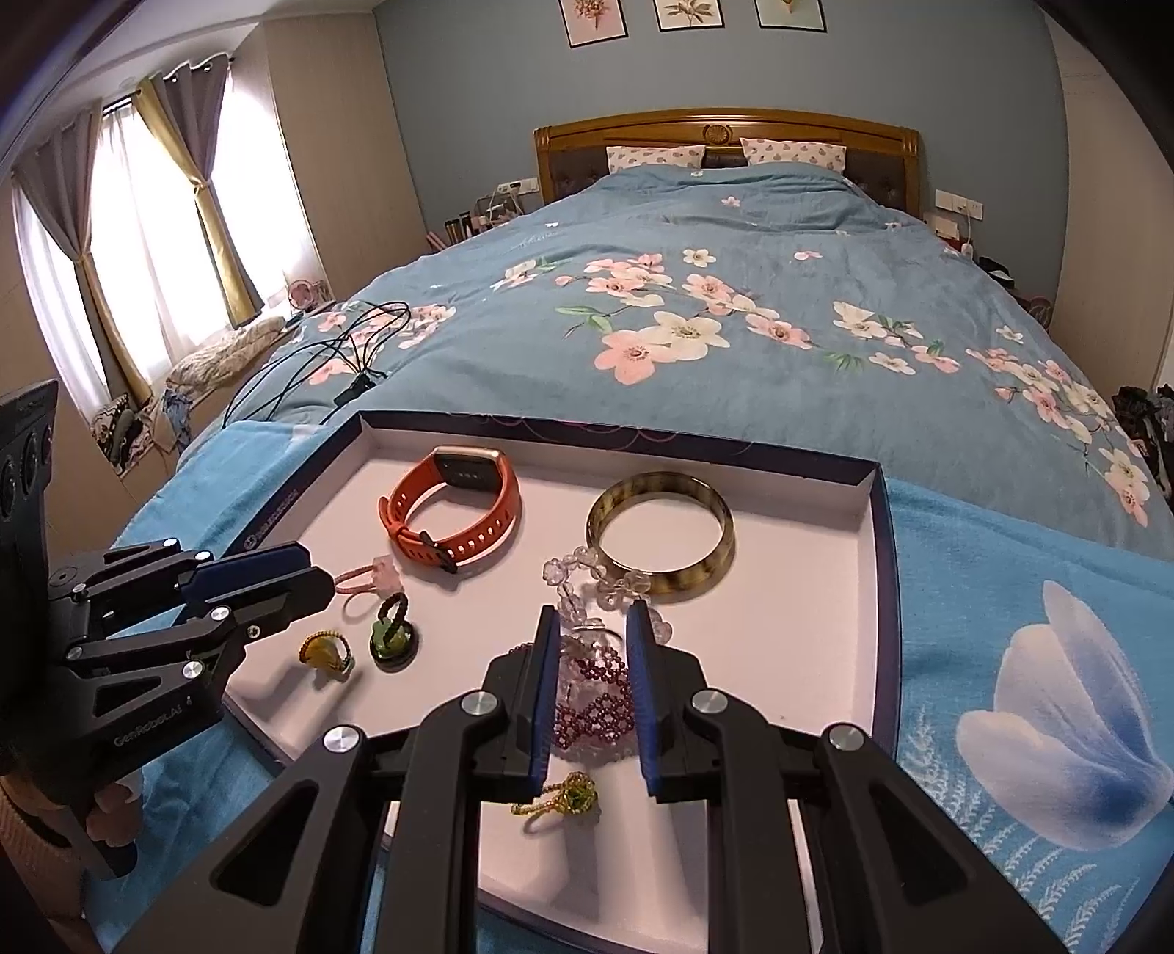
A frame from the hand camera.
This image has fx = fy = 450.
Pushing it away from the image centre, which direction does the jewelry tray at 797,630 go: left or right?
Right.
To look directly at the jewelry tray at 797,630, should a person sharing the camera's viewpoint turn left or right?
Right.
